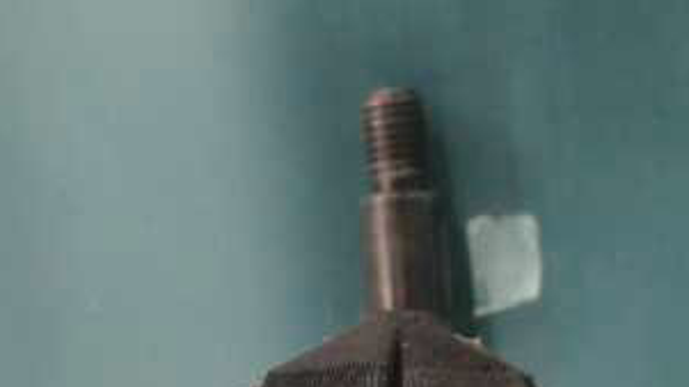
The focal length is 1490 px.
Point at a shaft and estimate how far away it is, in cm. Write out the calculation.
Pixel: (404, 248)
Opposite edges: (361, 204), (437, 201)
Apparent size = sqrt((437 - 361)^2 + (204 - 201)^2) = 76 px
Actual size ≈ 1.3 cm
Distance = focal length * actual size / apparent size = 1490 * 1.3 / 76 = 25.5 cm
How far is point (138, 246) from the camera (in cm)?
26.5
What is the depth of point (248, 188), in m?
0.26
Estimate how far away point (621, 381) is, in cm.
26.3
